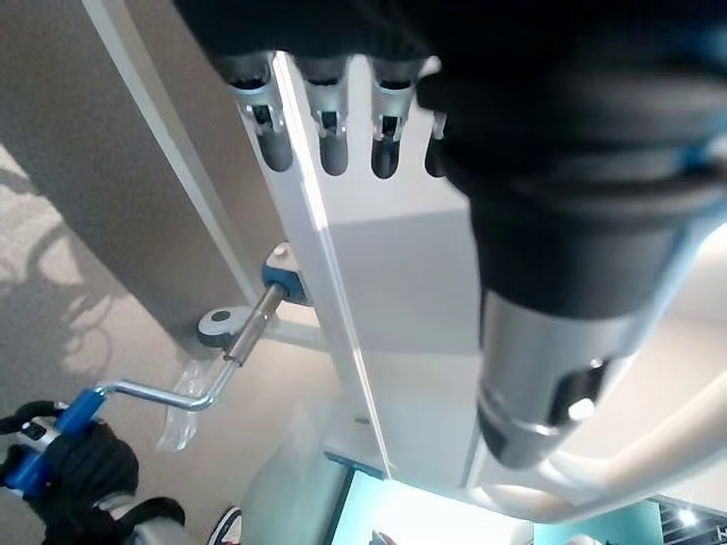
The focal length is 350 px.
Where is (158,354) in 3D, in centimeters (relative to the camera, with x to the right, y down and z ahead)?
(-39.4, 12.0, 66.2)

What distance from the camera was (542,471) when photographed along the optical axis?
357 millimetres

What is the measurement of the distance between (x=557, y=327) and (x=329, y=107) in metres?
0.12

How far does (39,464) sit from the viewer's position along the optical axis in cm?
26.6

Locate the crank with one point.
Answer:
[160, 395]

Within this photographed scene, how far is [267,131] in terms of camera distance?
14.0 cm

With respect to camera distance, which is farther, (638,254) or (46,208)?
(46,208)

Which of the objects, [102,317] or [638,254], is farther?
[102,317]

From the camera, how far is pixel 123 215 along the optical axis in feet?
1.80

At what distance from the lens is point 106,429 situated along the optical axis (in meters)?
0.30

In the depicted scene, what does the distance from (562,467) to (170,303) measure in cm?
65.3

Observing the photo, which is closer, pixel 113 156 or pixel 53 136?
pixel 53 136

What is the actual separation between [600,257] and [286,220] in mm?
217

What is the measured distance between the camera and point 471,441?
0.36 metres

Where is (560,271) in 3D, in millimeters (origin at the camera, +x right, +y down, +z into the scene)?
(32, -3, 60)

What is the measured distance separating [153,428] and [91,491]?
482 mm

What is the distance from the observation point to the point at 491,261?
0.07m

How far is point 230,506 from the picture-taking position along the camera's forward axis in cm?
95.8
